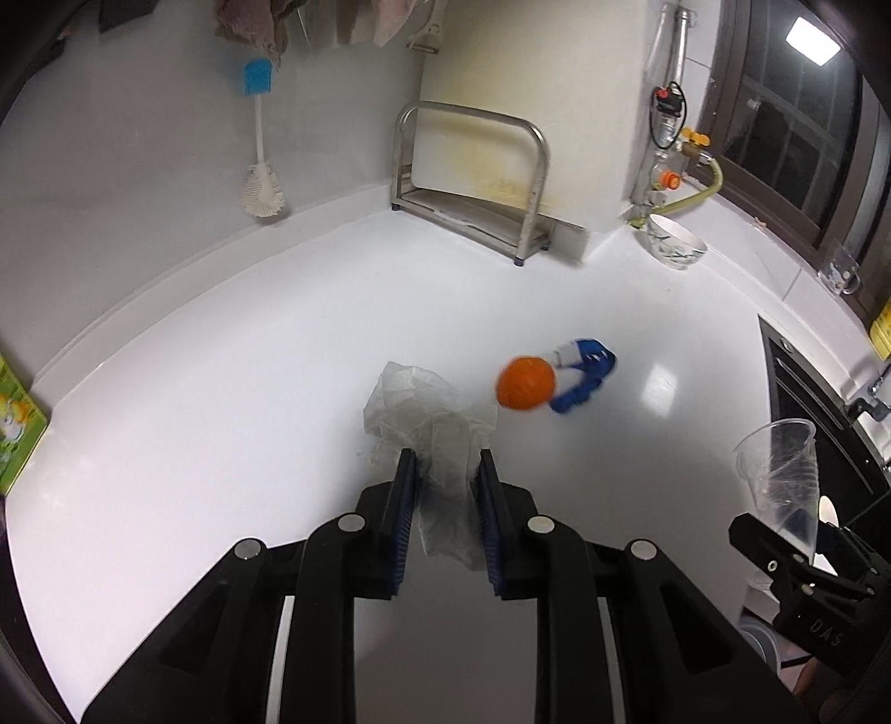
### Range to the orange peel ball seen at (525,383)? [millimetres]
I'd say 234 millimetres.

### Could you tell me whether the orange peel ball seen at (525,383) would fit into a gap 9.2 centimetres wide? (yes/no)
Yes

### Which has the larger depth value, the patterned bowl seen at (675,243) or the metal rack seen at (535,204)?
The patterned bowl, I'd say.

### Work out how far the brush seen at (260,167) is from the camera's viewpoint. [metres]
0.270 metres.

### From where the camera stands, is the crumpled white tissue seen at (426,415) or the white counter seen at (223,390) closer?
The nearer one is the crumpled white tissue.

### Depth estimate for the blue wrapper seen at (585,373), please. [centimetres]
26.0 centimetres.

